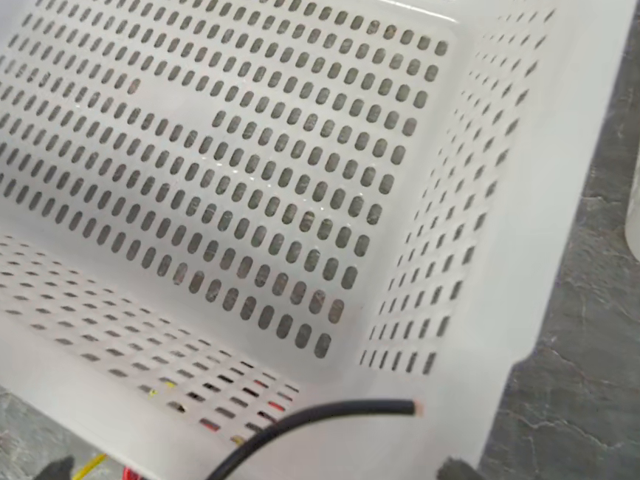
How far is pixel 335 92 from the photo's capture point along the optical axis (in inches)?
10.27

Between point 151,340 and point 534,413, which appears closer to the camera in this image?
point 151,340

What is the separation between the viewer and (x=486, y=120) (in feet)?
0.61

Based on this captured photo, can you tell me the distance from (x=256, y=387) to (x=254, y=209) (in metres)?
0.09

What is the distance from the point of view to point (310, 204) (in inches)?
9.64

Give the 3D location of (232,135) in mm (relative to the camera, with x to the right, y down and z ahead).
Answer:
(-48, -52, 257)

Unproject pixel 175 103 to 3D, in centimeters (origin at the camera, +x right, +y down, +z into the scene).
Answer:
(-8.1, -7.2, 26.5)

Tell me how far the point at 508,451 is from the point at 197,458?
0.15 meters

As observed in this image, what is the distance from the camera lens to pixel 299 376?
21.9 cm

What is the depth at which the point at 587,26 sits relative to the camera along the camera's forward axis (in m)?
0.15

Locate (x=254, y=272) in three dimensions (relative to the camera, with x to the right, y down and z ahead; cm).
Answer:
(-3.3, 1.4, 23.7)

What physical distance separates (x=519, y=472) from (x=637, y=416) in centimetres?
5.1

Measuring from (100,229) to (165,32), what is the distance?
0.382 feet

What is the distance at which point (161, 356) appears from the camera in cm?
17.6

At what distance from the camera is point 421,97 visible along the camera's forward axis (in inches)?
10.32

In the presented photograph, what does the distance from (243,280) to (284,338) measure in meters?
0.03

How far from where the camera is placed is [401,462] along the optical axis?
0.12 m

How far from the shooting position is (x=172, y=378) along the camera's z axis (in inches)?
6.26

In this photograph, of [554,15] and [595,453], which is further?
[595,453]

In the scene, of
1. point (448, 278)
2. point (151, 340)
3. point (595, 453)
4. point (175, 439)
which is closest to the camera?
point (175, 439)

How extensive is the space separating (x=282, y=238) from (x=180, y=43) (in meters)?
0.13

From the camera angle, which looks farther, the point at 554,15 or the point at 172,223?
the point at 172,223

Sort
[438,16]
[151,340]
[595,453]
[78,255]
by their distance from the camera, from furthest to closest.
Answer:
[438,16] > [78,255] > [595,453] > [151,340]
